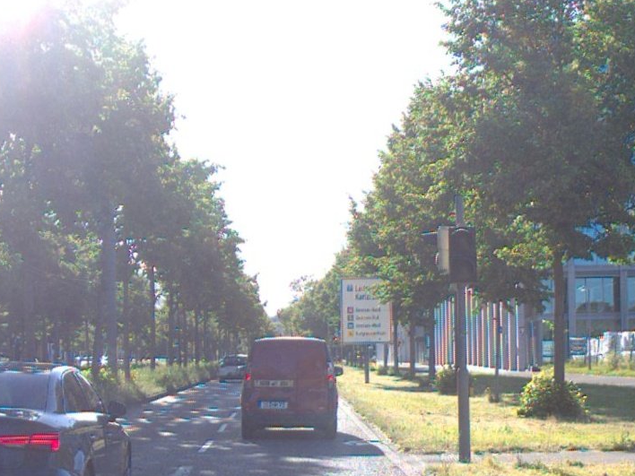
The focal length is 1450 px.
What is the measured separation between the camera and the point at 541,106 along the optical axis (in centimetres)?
3299

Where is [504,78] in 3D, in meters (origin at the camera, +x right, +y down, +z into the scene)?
(4.25, -3.44, 33.20)

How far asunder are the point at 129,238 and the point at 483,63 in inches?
864

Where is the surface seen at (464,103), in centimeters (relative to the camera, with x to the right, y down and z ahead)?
(346, -302, 3446)

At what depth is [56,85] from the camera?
22.0m

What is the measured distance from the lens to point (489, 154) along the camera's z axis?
31.4 meters

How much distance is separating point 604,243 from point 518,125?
3078 mm

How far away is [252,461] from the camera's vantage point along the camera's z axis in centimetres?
2166

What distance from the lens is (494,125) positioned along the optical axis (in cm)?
3179

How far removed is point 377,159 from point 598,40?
29.9m

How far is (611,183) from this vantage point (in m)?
30.6

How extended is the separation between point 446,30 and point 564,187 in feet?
19.5

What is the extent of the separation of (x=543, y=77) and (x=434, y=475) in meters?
16.4

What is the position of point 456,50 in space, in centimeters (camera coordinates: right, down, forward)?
(327, -422, 3465)

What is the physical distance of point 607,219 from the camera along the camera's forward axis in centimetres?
3266

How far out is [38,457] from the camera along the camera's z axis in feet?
32.6

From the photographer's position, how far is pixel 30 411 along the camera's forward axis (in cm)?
1017
